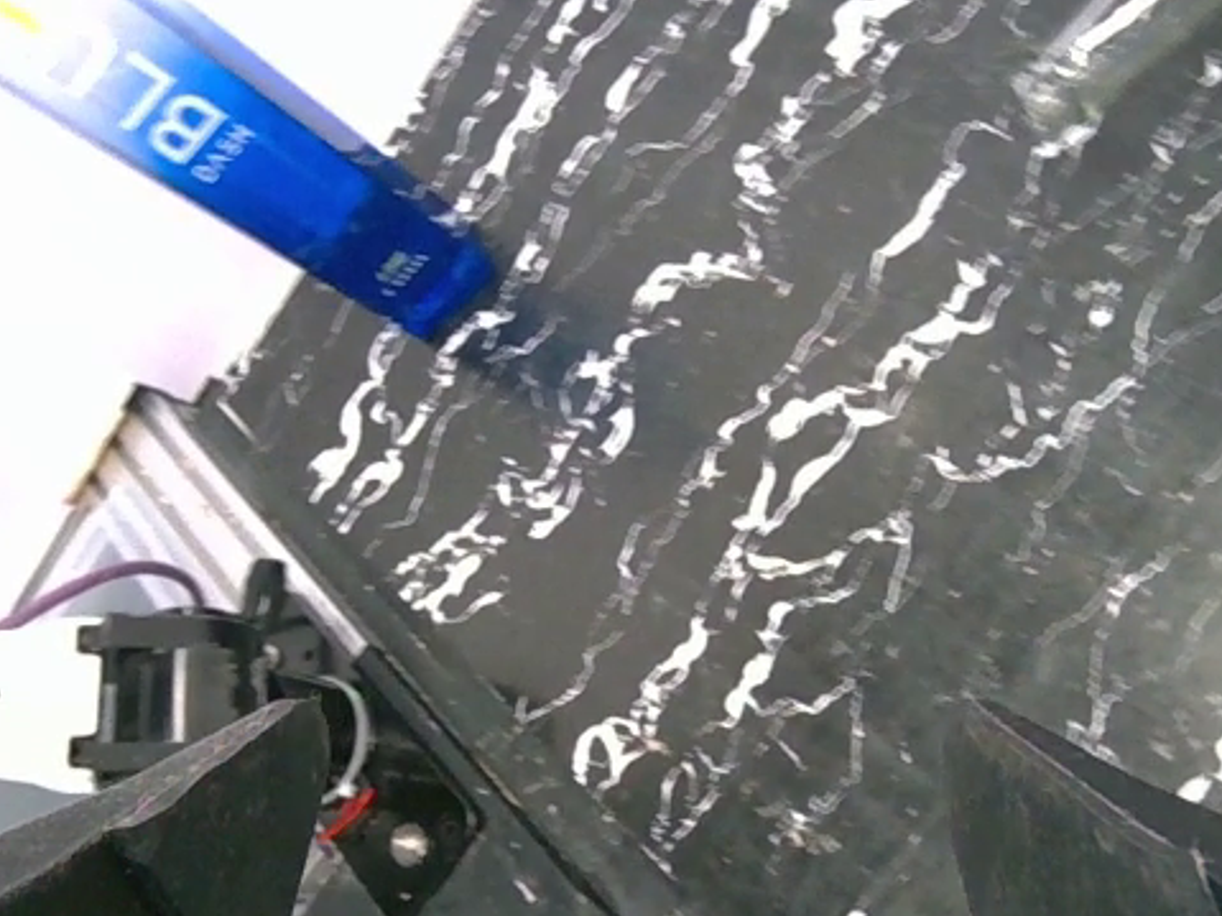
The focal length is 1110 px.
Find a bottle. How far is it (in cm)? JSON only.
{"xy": [52, 21], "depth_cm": 40.9}
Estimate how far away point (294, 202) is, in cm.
51.1
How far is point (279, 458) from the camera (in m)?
0.658
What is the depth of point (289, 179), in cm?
50.3
